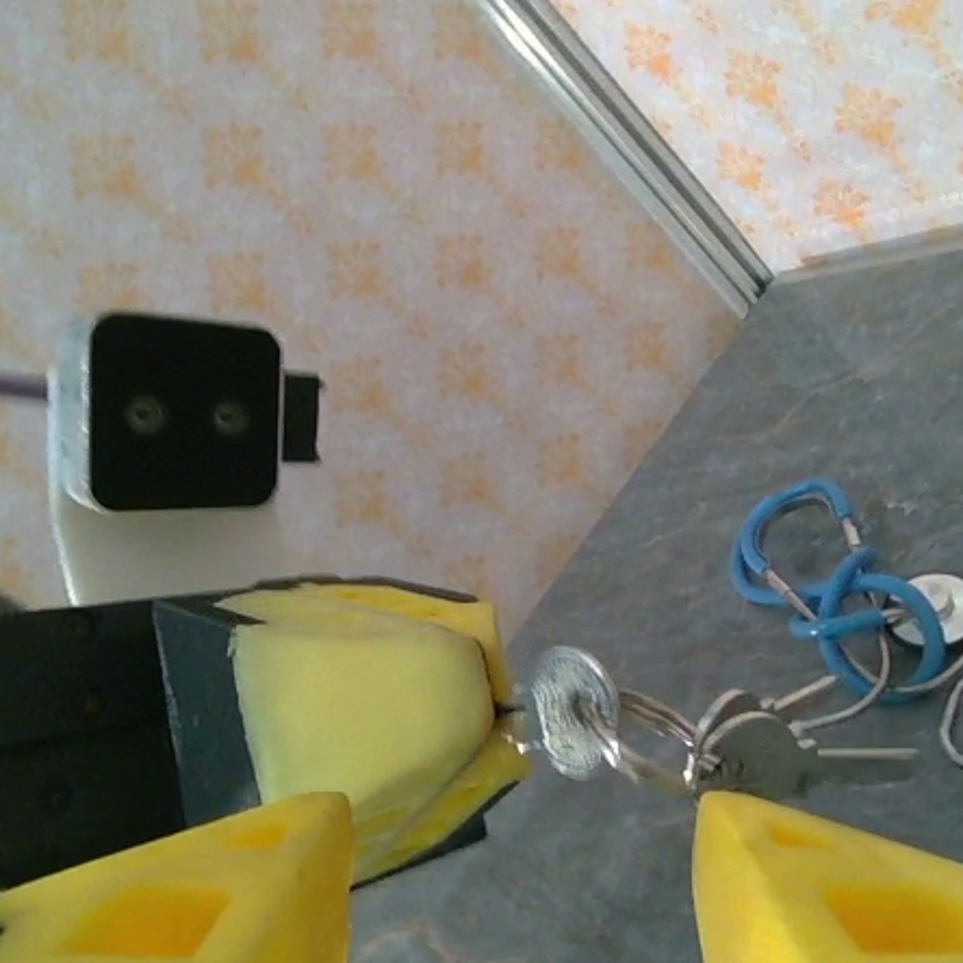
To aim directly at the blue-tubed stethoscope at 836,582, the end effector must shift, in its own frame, down.
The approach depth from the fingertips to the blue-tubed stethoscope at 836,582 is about 29.4cm.
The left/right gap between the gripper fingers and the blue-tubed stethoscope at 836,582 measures 15.5cm right.
